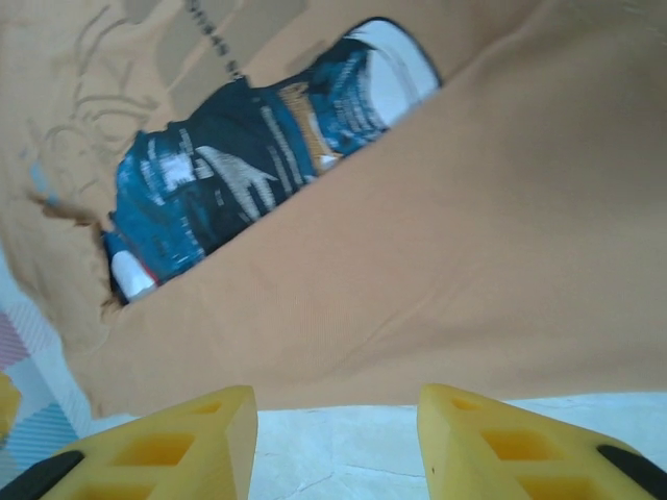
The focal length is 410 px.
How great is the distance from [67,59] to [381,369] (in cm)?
27.0

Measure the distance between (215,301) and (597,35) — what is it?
230 mm

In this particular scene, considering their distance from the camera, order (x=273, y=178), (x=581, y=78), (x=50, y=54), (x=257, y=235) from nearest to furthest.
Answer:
(x=581, y=78) < (x=273, y=178) < (x=257, y=235) < (x=50, y=54)

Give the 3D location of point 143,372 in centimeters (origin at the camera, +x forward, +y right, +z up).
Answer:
(38.1, -17.4, -11.3)

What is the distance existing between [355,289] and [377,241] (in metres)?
0.03

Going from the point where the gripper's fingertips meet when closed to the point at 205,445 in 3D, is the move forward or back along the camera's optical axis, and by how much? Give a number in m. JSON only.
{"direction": "back", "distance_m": 0.028}

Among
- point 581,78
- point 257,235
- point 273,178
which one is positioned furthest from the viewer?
point 257,235

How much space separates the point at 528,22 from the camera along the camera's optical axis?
0.376 ft

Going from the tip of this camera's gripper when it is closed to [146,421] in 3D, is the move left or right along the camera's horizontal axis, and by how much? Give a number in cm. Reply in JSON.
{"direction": "left", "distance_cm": 3.4}

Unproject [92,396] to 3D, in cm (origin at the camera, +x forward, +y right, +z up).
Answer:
(51.1, -29.8, -18.3)

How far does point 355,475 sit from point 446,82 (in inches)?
8.72

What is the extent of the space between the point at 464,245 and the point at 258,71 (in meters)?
0.11

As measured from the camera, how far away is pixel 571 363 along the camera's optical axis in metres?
0.14

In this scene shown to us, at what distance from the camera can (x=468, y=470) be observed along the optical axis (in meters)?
0.06

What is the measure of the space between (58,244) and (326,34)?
338 mm

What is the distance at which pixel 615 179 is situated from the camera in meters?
0.12

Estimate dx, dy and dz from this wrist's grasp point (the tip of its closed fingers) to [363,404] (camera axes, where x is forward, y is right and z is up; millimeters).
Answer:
(124, 17, -46)

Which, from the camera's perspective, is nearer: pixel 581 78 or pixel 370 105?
pixel 581 78

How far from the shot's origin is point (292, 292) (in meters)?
0.22

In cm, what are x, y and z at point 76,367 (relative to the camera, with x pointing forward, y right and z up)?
(50.0, -31.1, -14.3)

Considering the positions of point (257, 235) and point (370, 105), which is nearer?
point (370, 105)

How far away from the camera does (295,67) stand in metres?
0.16

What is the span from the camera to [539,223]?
5.23 inches

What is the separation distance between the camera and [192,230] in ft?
0.81

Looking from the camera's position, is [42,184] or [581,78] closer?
[581,78]

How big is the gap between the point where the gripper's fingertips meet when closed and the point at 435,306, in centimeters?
8.7

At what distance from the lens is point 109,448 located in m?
0.06
